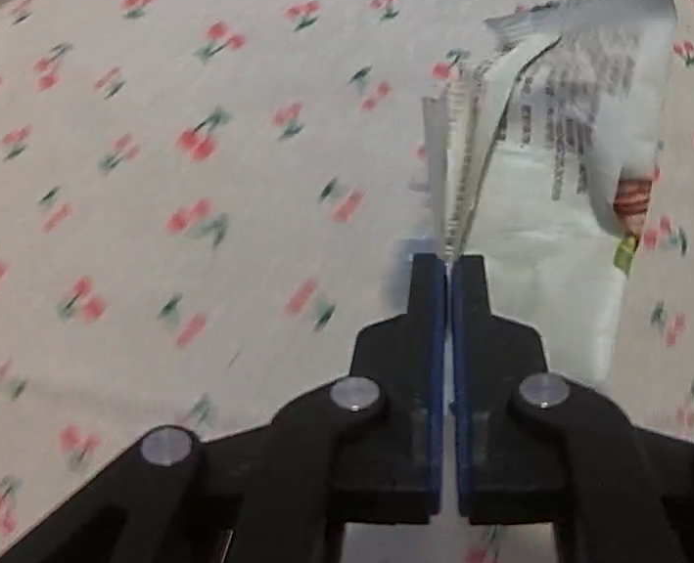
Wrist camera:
From the lens, the cherry-print bedsheet near (238, 57) is about 192 millimeters away.
From the lens, the torn white snack wrapper near (561, 145) is about 124 millimeters away.
From the lens, the surface at (280, 110) is about 188 millimeters away.
From the lens, the surface at (616, 435) is about 73 millimeters away.
From the lens, the surface at (381, 27) is about 196 millimeters away.
From the lens, the surface at (245, 385) is about 171 millimeters away.
The surface at (531, 489) sits 72 millimeters from the camera.
